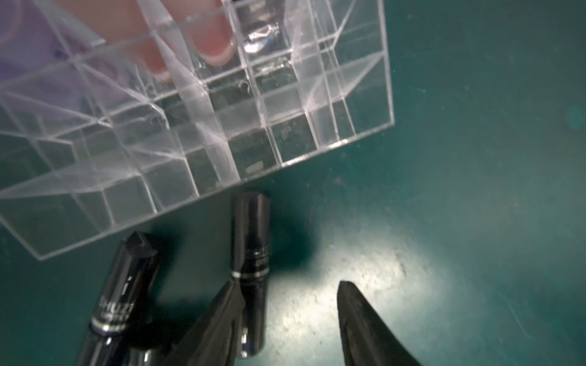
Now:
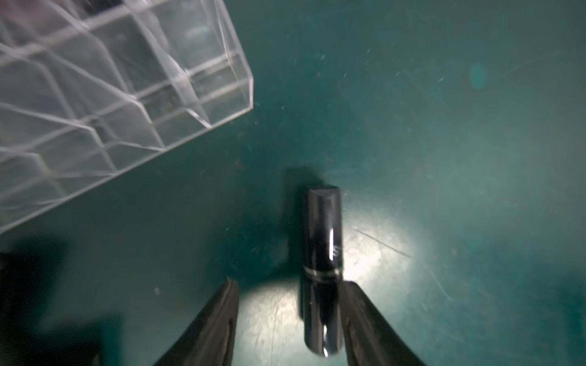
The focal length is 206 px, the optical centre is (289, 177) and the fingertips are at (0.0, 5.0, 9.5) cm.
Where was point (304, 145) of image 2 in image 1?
[398, 169]
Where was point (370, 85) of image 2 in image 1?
[465, 119]
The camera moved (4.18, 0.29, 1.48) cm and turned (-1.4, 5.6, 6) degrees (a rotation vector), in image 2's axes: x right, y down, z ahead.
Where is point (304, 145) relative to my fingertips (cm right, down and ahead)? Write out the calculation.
In image 1: (398, 169)
Lens distortion: small
With the camera's turn undone = (398, 169) rotated by (1.4, -5.6, -6) degrees = (372, 155)
Disparity in x = 372 − 304 = 68 px
Pixels from centre = 372 − 289 = 83 px
Depth = (focal length × move right − pixels from centre × move ahead) ÷ disparity = (206 × 4.18 − 83 × 1.48) ÷ 68 = (861.08 − 122.84) ÷ 68 = 738.24 ÷ 68 = 10.9 cm
Right of the camera = (x − centre x) × depth ÷ focal length = (304 − 289) × 10.9 ÷ 206 = 0.8 cm
Down from the camera = (y − centre y) × depth ÷ focal length = (145 − 177) × 10.9 ÷ 206 = -1.7 cm
From the fingertips = (right, down, depth) − fingertips = (0.8, -1.7, 10.9) − (0.0, 5.0, 9.5) = (0.8, -6.7, 1.4) cm
Between the fingers? no
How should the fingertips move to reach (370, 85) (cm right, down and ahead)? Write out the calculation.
In image 1: (465, 119)
Lens distortion: small
With the camera's turn undone = (465, 119) rotated by (1.4, -5.6, -6) degrees = (427, 102)
Disparity in x = 427 − 370 = 57 px
Pixels from centre = 427 − 289 = 138 px
Depth = (focal length × move right − pixels from centre × move ahead) ÷ disparity = (206 × 4.18 − 138 × 1.48) ÷ 57 = (861.08 − 204.24) ÷ 57 = 656.84 ÷ 57 = 11.5 cm
Right of the camera ≈ 4.5 cm
Down from the camera ≈ -4.8 cm
From the fingertips = (right, down, depth) − fingertips = (4.5, -4.8, 11.5) − (0.0, 5.0, 9.5) = (4.5, -9.8, 2.0) cm
Between the fingers? no
